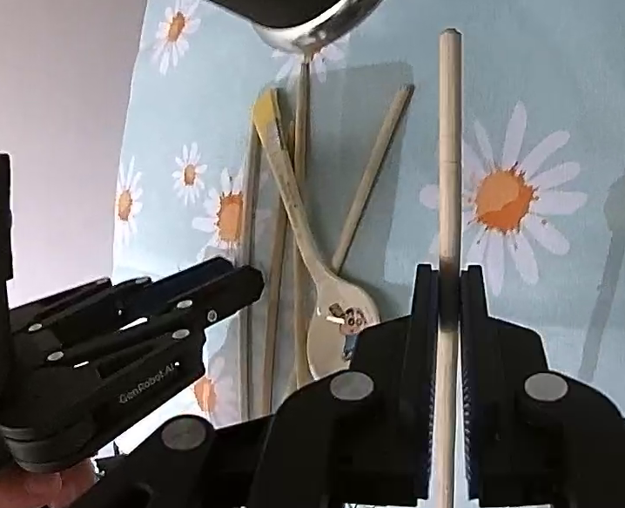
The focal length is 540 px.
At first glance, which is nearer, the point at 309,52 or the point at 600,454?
the point at 600,454

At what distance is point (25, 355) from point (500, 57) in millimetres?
221

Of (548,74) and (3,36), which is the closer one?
(548,74)

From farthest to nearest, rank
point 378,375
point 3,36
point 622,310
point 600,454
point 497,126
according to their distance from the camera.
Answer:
point 3,36 → point 497,126 → point 622,310 → point 378,375 → point 600,454

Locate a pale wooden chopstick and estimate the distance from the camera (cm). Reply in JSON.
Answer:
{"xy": [448, 133], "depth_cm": 12.1}

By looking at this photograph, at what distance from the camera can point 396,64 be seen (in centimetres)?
21.9

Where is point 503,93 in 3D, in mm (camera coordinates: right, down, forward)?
(71, -60, 185)

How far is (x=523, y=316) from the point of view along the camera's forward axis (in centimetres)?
18.0

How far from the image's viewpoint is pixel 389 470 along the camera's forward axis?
0.074 meters

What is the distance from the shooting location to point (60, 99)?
4.378 ft

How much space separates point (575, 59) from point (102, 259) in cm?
149.5

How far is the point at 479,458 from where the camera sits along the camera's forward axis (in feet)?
0.237

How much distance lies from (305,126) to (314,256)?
0.065 m

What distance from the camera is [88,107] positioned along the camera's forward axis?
1.400 metres

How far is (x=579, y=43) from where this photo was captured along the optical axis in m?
0.163

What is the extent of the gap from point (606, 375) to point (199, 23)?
1.034 feet

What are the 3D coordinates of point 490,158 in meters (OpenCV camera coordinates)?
(0.066, -0.035, 0.189)

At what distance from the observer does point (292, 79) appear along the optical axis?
0.868ft
